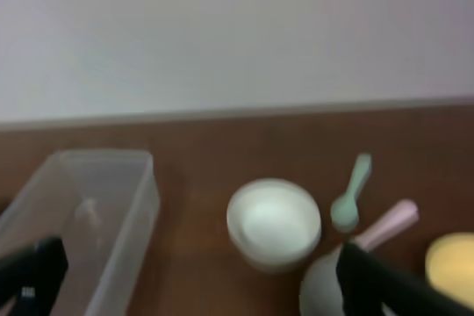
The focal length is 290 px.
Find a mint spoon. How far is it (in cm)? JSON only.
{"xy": [345, 218], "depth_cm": 39.2}
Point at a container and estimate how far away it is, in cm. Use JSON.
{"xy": [86, 201], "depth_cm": 50.6}
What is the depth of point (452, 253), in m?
0.324
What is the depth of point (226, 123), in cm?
61.2
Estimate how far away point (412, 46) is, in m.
0.495
